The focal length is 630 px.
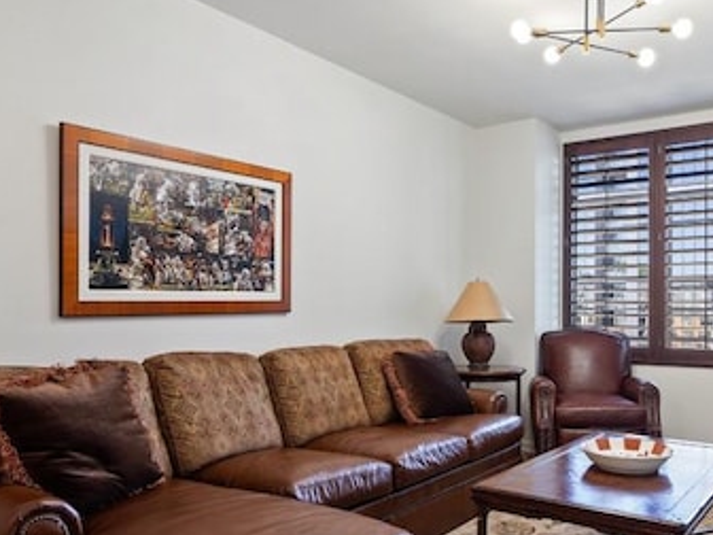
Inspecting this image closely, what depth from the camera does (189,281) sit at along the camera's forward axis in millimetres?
3178

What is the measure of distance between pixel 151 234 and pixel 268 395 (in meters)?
0.89

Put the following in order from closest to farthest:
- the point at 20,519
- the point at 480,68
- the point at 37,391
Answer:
the point at 20,519 < the point at 37,391 < the point at 480,68

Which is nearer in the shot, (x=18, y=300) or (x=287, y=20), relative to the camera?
(x=18, y=300)

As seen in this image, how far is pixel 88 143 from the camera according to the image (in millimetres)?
2853

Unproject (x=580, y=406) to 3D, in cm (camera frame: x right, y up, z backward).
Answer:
(140, -87, -373)

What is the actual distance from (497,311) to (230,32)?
89.2 inches

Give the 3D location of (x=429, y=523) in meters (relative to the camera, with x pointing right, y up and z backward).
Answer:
(0.34, -1.19, -2.84)

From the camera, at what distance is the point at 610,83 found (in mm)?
3929

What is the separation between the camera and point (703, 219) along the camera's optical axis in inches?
167

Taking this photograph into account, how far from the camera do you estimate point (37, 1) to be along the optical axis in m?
2.79

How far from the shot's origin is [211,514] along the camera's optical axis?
1.92 meters

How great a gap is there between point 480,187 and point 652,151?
133cm

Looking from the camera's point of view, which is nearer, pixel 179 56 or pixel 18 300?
pixel 18 300

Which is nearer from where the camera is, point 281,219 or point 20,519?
point 20,519

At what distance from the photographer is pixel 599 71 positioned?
3732 mm

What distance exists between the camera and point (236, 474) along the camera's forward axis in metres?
2.52

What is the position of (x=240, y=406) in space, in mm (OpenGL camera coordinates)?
(-491, -622, -2877)

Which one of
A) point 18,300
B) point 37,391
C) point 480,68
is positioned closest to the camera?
point 37,391

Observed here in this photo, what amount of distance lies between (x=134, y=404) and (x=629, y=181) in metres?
3.85

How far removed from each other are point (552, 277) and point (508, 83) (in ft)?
5.14

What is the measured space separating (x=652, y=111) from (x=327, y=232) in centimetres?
253

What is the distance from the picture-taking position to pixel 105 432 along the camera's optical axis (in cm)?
216
